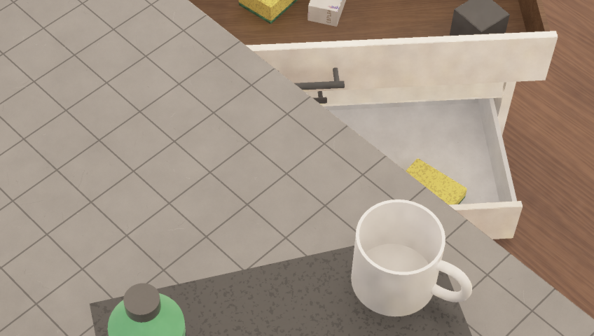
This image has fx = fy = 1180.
### Depth check: is the spot at pixel (166, 327) in front of the spot at pixel (401, 239) from the camera's point of view? Return JSON.
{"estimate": true}

### Identify the one closer to the camera: the spot at pixel (417, 264) or the spot at pixel (495, 125). Return JSON.
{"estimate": "spot at pixel (417, 264)"}

### How far into the scene is the mug at (402, 250), counting from the camera? Use mm. Return JSON.
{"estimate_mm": 1177}

### The spot at pixel (154, 259) is how far from the camera? Use mm. Return JSON.
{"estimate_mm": 1171}

### From this vantage point, how far off is the spot at pixel (174, 59)? Use mm. Return JSON.
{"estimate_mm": 1326}

### How far back from the lens is the spot at pixel (482, 253)? Use mm. Return JSON.
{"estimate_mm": 1183}

